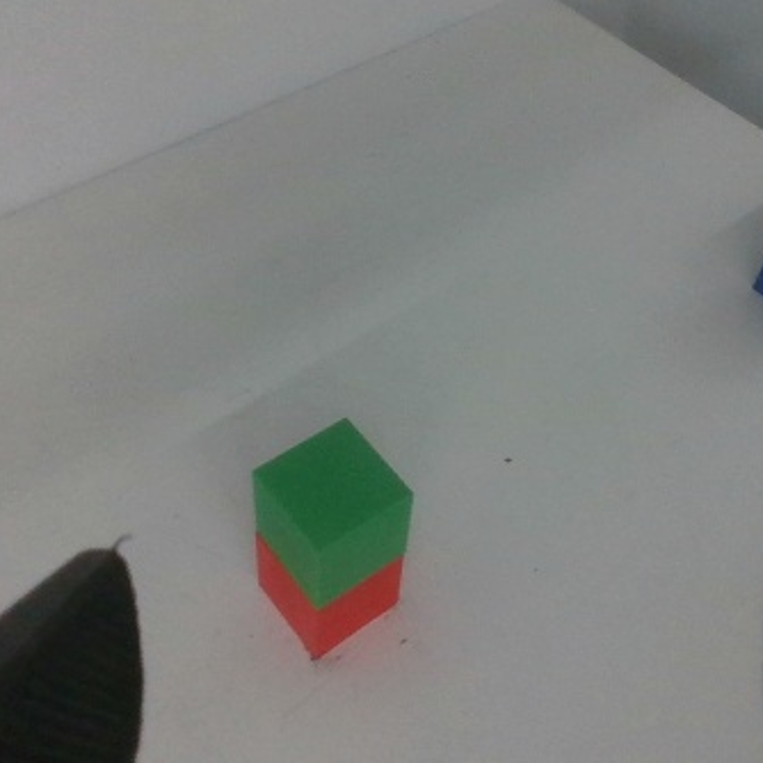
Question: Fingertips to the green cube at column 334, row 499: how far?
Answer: roughly 0.319 meters

